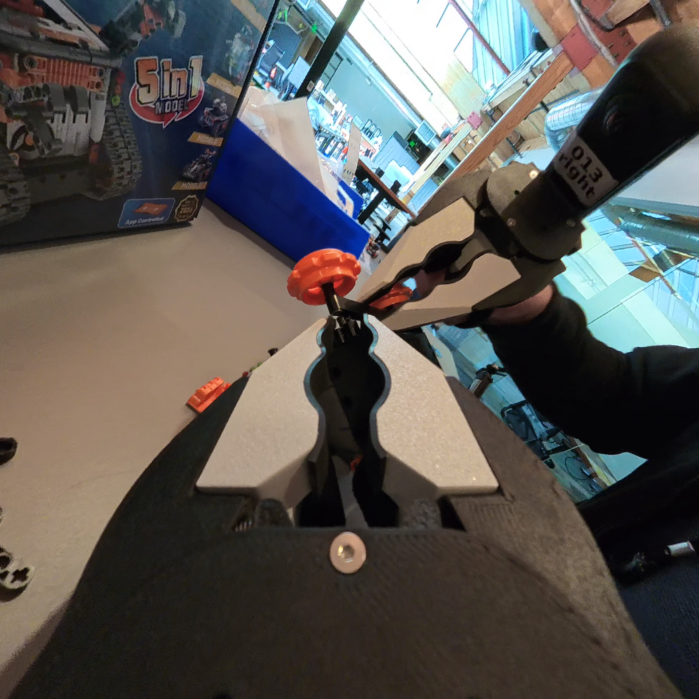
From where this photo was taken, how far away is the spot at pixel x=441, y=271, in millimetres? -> 217 millimetres
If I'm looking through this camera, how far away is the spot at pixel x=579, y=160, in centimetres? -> 17.0 centimetres
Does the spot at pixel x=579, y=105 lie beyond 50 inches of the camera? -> Yep
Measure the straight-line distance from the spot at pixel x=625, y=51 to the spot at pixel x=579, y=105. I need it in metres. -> 0.453 metres
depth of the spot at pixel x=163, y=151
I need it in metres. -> 0.220 metres
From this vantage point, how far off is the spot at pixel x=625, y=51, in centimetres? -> 273.4 centimetres
